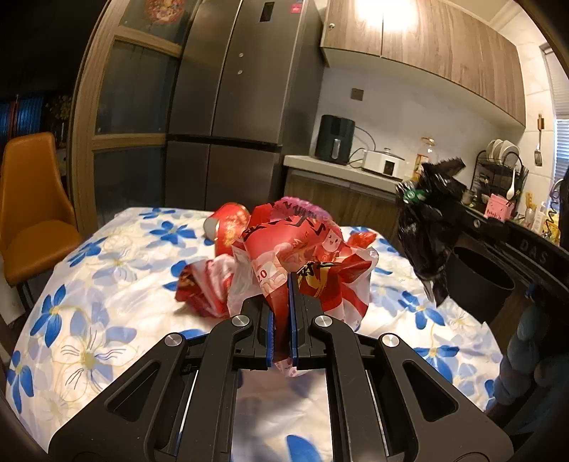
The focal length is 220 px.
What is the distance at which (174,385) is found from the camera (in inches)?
1.73

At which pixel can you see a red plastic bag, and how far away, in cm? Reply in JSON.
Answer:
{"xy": [302, 263], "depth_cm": 11.8}

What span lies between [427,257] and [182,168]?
122.4cm

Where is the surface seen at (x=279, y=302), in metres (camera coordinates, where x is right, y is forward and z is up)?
(-0.001, 0.088, -0.032)

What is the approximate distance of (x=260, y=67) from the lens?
803 millimetres

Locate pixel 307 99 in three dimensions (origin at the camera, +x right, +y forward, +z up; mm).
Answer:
(150, 1122, 749)

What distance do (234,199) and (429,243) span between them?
982mm

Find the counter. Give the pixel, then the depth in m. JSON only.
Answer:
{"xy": [344, 170], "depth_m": 0.966}

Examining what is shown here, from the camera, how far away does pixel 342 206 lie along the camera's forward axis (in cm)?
103.2

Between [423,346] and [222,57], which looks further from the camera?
[222,57]

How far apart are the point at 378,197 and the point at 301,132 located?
59.1 centimetres

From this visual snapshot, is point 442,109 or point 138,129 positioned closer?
point 138,129

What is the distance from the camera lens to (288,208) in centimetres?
13.8

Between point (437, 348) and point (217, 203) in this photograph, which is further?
point (217, 203)

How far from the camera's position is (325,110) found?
1.40 metres

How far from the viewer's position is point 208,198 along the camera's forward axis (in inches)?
43.51

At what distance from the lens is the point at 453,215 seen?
0.426ft

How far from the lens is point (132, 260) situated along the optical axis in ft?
0.94

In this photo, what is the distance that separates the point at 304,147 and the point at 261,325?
4.579ft
